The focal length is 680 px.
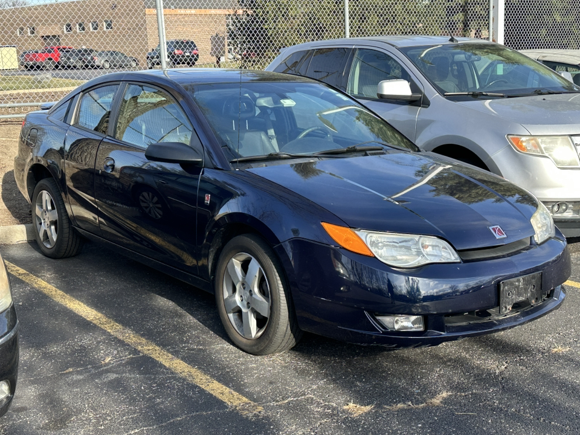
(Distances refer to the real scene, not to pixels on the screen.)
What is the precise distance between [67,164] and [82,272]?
891mm

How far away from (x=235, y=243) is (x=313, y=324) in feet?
2.22

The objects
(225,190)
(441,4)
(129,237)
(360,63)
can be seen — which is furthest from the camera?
(441,4)

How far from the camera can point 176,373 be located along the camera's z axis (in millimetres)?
3715

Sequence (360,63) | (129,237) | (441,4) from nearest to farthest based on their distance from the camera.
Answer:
(129,237) → (360,63) → (441,4)

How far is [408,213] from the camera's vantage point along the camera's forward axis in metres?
3.54

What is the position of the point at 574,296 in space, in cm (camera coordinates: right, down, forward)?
(197, 54, 472)

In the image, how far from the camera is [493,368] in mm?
3666

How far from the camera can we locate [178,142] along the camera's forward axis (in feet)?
13.9

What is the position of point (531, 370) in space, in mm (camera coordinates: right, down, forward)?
(1282, 813, 3627)

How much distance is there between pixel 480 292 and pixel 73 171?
3.31m

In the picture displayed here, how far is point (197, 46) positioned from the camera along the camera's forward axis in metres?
14.1

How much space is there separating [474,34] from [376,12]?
207 cm

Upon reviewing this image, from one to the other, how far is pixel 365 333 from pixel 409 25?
11606 millimetres

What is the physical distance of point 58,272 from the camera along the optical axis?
220 inches

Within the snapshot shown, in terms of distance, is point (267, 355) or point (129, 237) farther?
point (129, 237)

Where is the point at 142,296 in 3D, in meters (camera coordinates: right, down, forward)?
(-1.07, 0.58, 4.95)

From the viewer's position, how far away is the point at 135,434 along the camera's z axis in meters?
3.09

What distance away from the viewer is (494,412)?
126 inches

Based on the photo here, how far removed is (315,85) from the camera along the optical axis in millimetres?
5219

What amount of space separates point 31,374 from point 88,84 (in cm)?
268

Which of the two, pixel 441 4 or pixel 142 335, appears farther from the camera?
pixel 441 4
